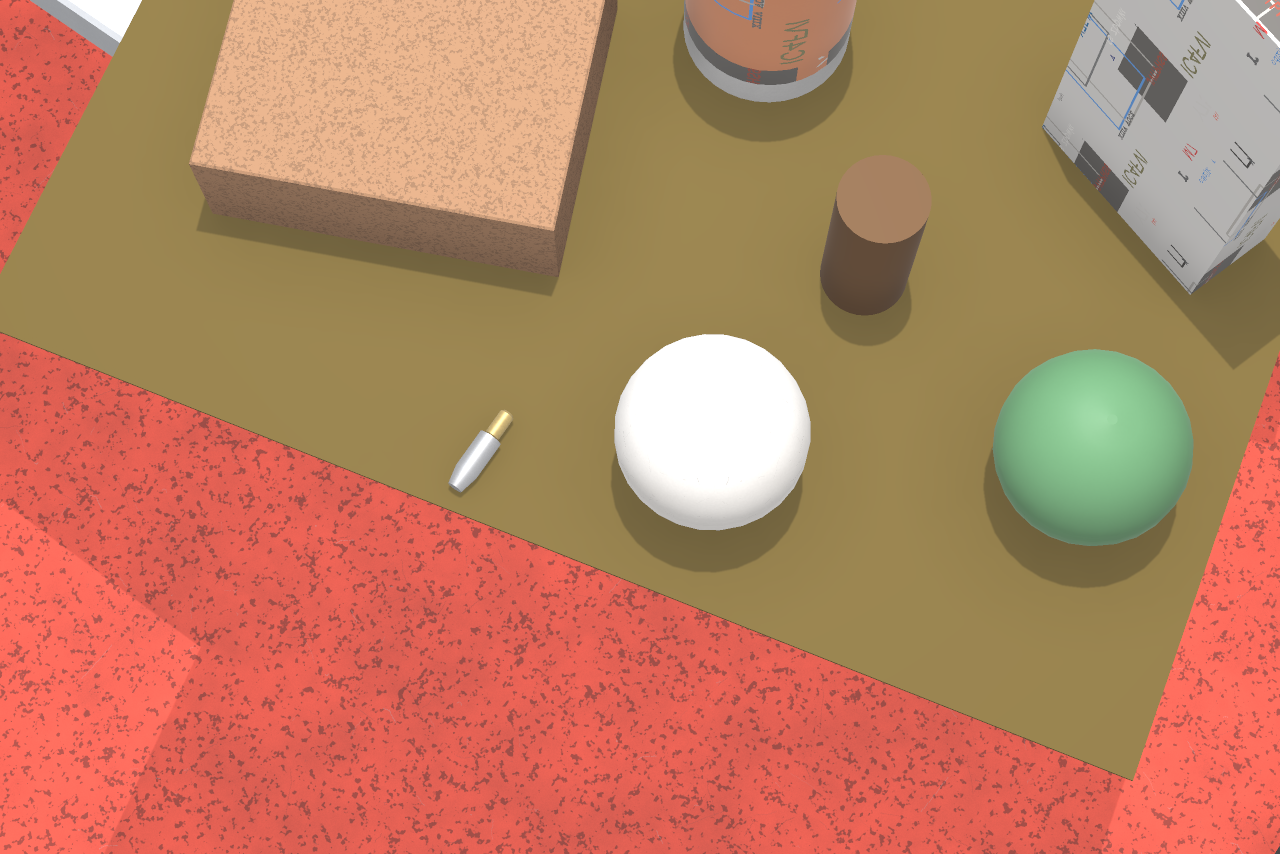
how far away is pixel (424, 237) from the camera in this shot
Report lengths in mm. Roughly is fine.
803 mm

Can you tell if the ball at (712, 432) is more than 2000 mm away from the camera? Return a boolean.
false

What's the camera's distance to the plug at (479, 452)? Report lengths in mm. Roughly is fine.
788 mm

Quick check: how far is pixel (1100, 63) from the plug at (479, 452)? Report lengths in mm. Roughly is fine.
251 mm

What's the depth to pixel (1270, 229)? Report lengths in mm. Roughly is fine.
809 mm

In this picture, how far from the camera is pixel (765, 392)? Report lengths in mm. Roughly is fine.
738 mm

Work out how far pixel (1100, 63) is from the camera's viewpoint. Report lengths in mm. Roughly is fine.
760 mm

